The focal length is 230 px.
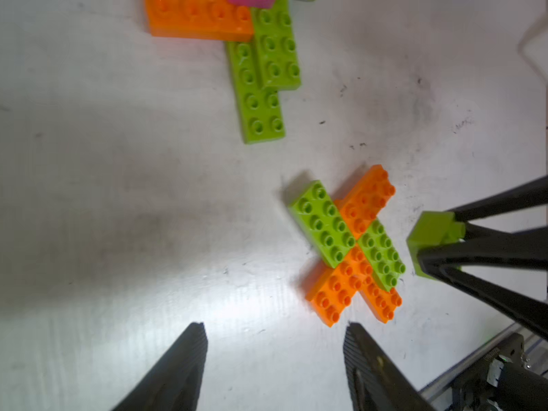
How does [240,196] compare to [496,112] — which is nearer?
[240,196]

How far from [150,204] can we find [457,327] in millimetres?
391

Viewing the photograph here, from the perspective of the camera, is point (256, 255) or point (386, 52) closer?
point (256, 255)

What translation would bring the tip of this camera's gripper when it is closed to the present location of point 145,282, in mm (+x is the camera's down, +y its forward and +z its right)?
(-4, 50, -82)

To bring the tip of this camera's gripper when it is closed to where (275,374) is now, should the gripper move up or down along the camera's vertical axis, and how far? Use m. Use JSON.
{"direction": "down", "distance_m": 0.079}

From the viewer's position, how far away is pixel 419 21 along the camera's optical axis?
0.838 ft

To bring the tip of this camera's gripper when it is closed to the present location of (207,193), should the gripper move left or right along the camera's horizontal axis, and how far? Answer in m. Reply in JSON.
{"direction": "left", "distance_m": 0.047}

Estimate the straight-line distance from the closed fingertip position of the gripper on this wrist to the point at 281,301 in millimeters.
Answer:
97

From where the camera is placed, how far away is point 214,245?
0.537 ft

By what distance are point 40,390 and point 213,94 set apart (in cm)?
19.1

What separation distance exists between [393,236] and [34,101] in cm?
29.5

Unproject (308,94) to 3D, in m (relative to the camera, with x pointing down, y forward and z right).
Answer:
(-0.089, 0.195, 0.030)

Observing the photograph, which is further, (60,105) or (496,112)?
(496,112)

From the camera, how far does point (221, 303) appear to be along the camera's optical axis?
0.549ft

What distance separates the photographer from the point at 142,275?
14.5cm

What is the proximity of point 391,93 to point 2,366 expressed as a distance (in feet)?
1.125

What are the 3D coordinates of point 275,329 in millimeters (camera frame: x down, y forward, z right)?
(94, 187, 1)

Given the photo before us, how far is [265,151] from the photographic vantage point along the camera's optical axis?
7.07 inches

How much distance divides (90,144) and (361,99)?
219mm

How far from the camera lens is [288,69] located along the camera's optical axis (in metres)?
0.161

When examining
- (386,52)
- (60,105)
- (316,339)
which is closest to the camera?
(60,105)

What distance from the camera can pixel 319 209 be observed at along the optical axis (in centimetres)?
18.1

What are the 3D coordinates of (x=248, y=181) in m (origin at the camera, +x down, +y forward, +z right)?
(-0.017, 0.174, -0.019)

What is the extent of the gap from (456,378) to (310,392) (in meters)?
0.242

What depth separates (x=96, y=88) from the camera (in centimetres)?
13.3

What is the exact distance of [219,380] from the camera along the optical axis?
0.168 meters

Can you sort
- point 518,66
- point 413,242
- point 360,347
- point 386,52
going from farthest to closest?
point 518,66 → point 386,52 → point 413,242 → point 360,347
